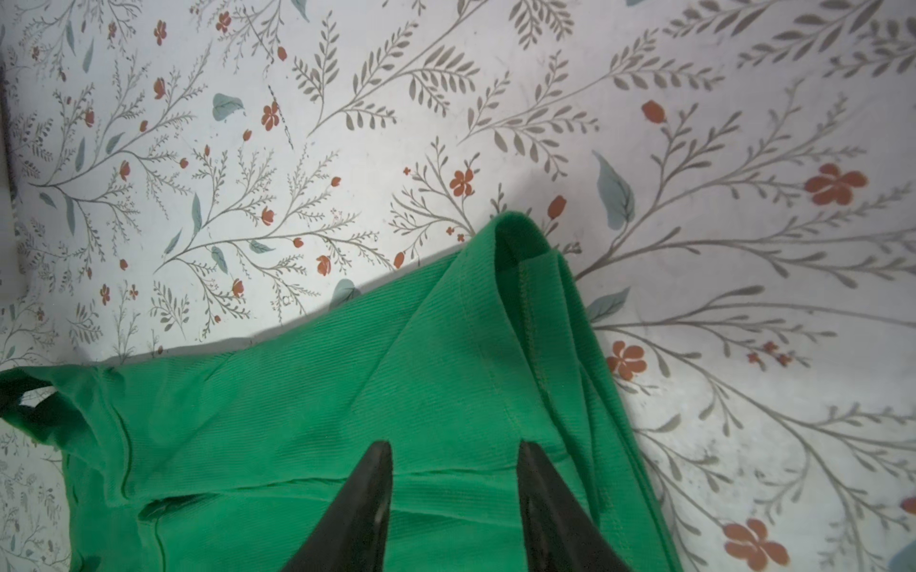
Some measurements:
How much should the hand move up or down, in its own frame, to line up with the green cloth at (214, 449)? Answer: The gripper should go 9.2 cm down.
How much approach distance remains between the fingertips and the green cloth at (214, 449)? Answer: Roughly 7.3 cm ahead of the tips.
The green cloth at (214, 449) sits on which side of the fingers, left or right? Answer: It's left for the green cloth at (214, 449).
